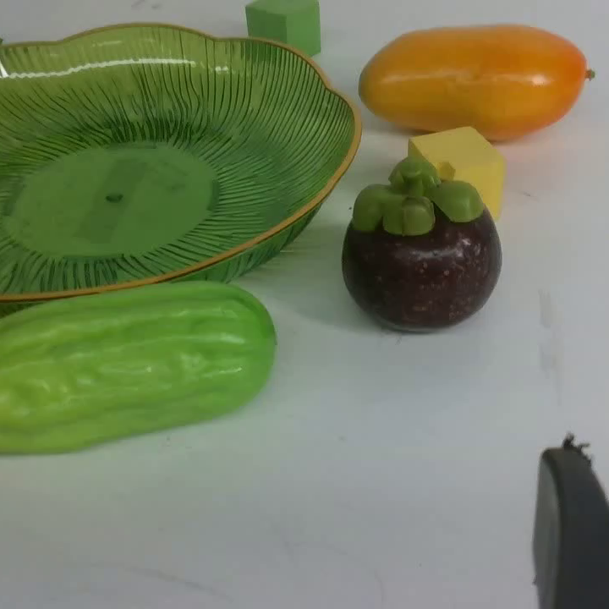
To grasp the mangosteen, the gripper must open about 60 millimeters.
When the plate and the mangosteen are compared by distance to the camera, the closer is the mangosteen.
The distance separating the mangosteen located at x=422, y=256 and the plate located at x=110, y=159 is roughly 204 millimeters.
